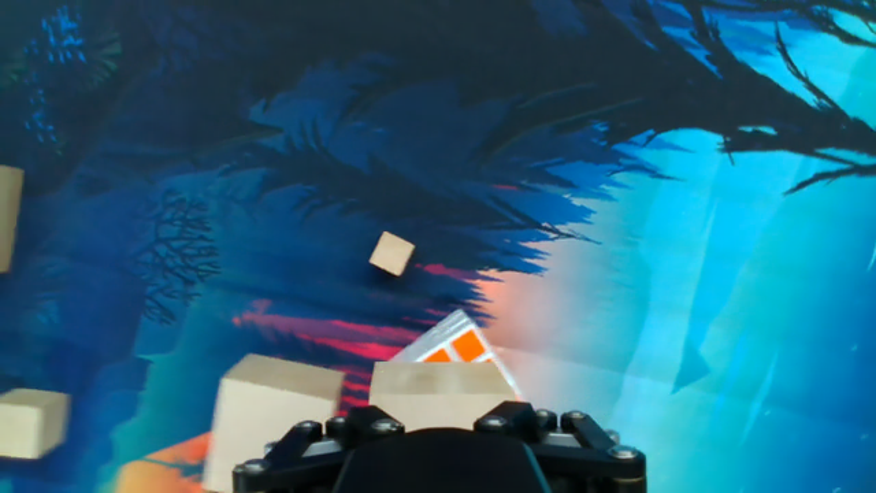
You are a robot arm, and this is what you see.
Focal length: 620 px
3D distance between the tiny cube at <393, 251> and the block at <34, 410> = 22 centimetres
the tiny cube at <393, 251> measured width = 2 centimetres
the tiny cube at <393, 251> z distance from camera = 36 centimetres
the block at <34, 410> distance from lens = 34 centimetres
